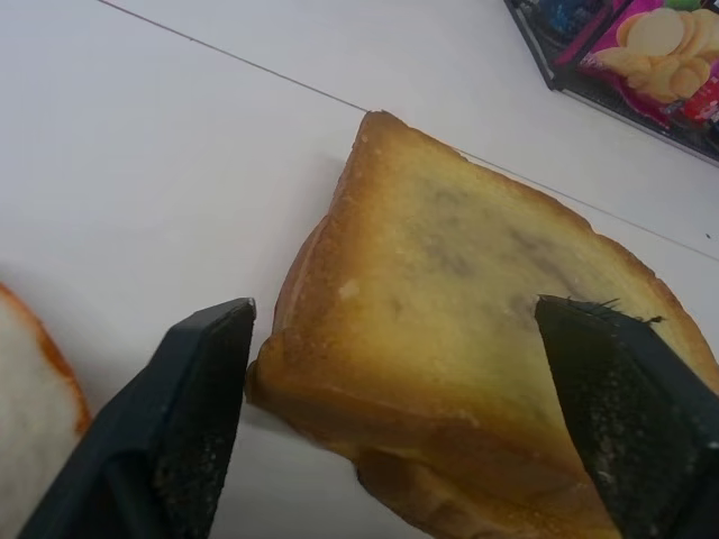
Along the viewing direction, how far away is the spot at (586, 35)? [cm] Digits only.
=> 40.0
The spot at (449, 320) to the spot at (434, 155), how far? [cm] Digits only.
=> 7.5
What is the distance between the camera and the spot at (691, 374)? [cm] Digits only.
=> 6.5
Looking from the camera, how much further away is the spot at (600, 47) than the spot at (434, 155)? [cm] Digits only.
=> 24.6
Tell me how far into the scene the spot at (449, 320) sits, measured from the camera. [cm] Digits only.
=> 11.1
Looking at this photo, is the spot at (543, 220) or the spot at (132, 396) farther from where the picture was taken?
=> spot at (543, 220)
